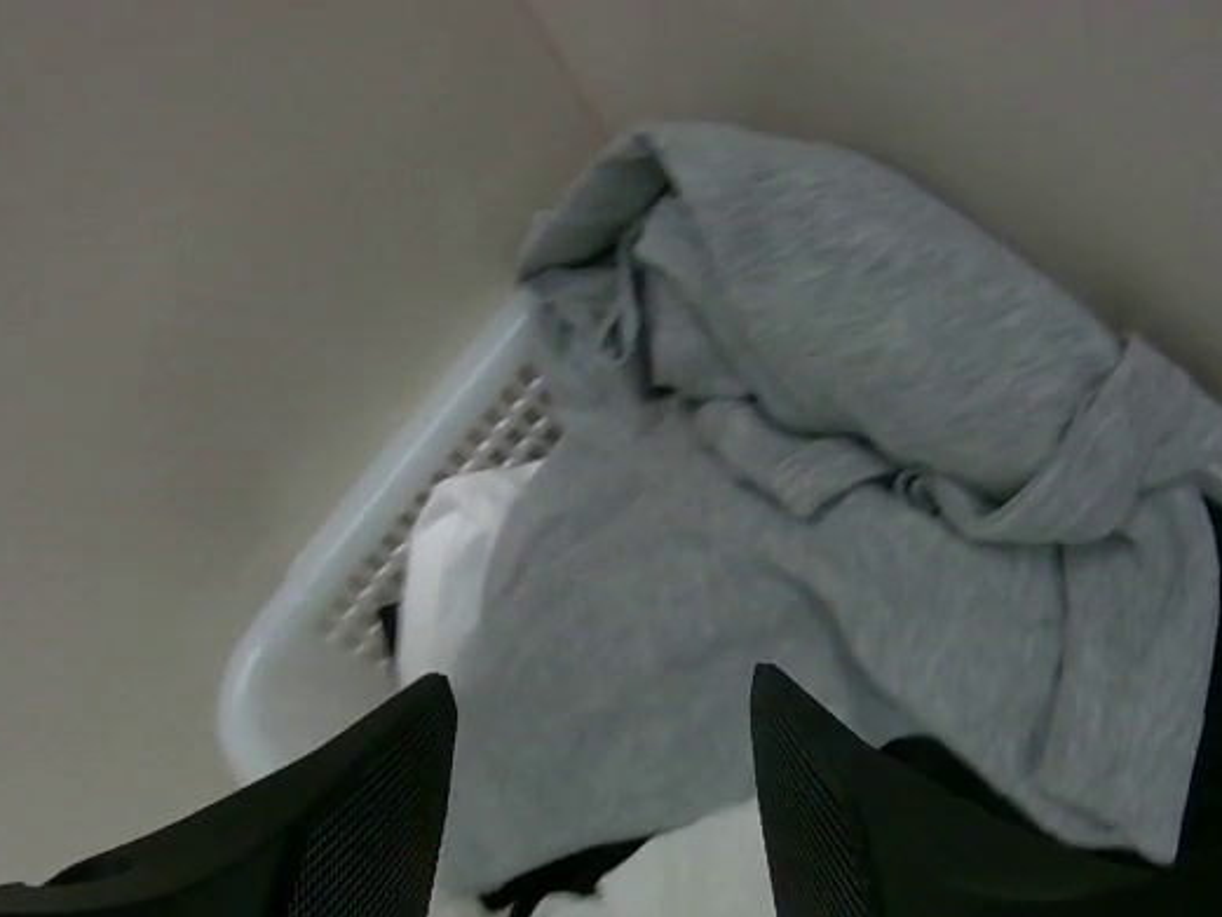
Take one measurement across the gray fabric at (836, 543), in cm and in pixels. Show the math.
Actual size ≈ 21.3 cm
Opposite edges: (523, 496), (1215, 600)
Apparent size = √((1215 − 523)² + (600 − 496)²) = 700 px
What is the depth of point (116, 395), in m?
0.262
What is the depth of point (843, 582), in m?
0.228
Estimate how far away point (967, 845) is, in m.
0.078
